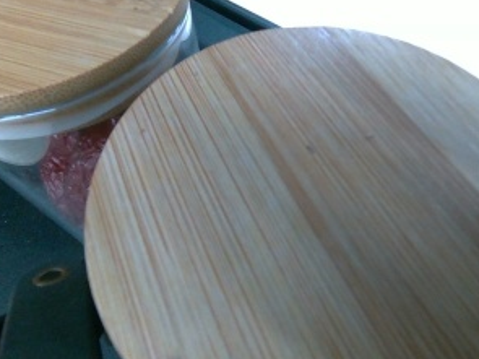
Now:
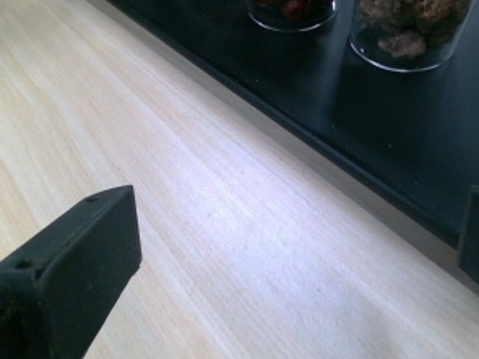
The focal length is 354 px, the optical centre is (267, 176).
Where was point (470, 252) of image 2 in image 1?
on the gripper
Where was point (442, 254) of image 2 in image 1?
out of view
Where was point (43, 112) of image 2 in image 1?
out of view
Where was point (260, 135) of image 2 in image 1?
out of view
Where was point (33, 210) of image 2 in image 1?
out of view
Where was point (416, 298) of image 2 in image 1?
out of view
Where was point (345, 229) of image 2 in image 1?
out of view
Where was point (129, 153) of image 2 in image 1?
out of view
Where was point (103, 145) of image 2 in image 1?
out of view
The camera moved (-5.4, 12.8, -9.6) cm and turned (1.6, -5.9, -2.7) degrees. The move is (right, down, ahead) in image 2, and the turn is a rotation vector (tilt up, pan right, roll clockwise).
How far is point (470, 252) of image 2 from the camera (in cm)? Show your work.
In image 1: it moves with the camera, so can't triangulate
Depth ≈ 9.0 cm
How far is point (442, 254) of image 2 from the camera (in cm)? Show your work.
In image 1: out of view, so can't triangulate
Depth ≈ 15.2 cm
